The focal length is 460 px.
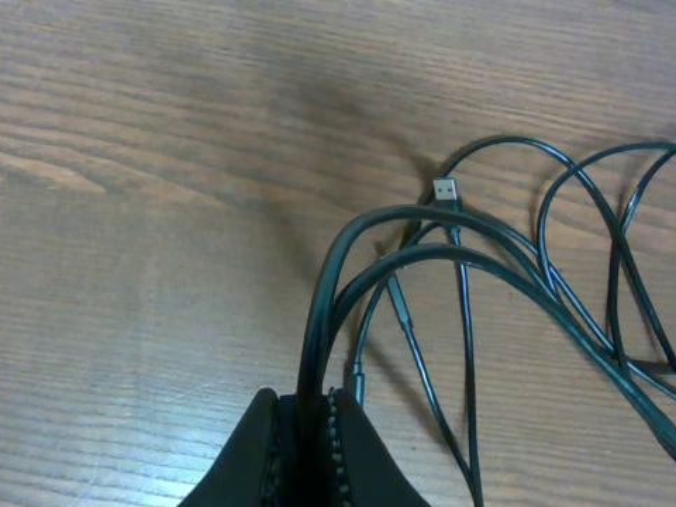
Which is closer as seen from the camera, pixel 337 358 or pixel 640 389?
pixel 337 358

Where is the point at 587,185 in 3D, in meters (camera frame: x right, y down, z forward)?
(0.165, -0.045, 0.314)

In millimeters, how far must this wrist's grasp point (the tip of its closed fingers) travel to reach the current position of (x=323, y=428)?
13

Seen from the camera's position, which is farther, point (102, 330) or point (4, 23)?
point (4, 23)

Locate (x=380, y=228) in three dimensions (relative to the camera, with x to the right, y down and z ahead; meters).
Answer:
(0.026, -0.015, 0.288)

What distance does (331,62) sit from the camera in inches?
12.07

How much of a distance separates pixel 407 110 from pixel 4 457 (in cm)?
31.2

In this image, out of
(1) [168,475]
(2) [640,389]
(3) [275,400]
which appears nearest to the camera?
(3) [275,400]

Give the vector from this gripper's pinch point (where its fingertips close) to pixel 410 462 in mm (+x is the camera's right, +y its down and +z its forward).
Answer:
(48, 85, 168)

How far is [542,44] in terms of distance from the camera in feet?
1.101

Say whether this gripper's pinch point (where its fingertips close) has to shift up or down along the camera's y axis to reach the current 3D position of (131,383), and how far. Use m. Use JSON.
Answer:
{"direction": "down", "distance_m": 0.039}

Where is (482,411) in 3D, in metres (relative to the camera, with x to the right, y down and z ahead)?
(0.084, 0.093, 0.275)

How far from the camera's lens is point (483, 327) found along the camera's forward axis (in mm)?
285

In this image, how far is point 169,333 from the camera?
256mm

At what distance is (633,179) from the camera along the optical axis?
1.062 ft

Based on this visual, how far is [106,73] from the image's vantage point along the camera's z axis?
281mm

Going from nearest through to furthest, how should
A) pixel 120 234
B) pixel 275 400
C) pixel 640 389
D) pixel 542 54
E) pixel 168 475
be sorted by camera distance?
pixel 275 400, pixel 168 475, pixel 120 234, pixel 640 389, pixel 542 54

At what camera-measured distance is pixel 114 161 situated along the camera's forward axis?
270 mm

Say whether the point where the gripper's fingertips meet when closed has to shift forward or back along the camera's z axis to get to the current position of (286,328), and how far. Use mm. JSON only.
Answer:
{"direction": "forward", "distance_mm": 172}

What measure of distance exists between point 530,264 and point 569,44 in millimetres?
170

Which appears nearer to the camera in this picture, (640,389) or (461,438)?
(461,438)

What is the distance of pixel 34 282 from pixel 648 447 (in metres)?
0.376

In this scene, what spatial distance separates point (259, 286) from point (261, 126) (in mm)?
103

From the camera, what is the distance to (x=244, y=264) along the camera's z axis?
0.270 meters

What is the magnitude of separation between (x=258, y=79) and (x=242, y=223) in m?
0.098

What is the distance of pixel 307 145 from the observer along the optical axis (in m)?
0.292

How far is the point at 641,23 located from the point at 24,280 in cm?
45.8
